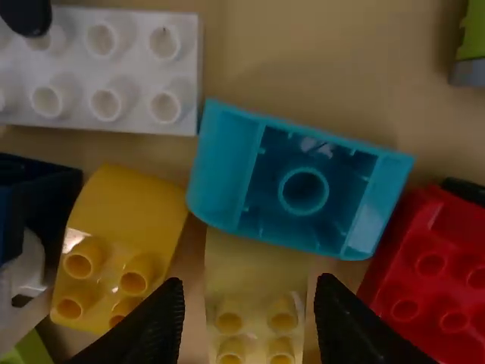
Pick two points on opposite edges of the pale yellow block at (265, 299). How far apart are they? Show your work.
Physical size ≈ 2.8 cm
Edges: (206, 295), (305, 302)
Size in the image = sqrt((305 - 206)^2 + (302 - 295)^2) = 99 px
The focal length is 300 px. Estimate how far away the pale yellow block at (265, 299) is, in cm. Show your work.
Distance = focal length * physical size / size in the image = 300 * 2.8 / 99 = 8.5 cm
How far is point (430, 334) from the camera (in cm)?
9.0
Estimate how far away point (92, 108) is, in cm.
8.1
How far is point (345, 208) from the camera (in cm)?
8.2
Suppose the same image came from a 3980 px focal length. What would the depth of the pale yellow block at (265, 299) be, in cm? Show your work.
Distance = focal length * physical size / size in the image = 3980 * 2.8 / 99 = 112.6 cm
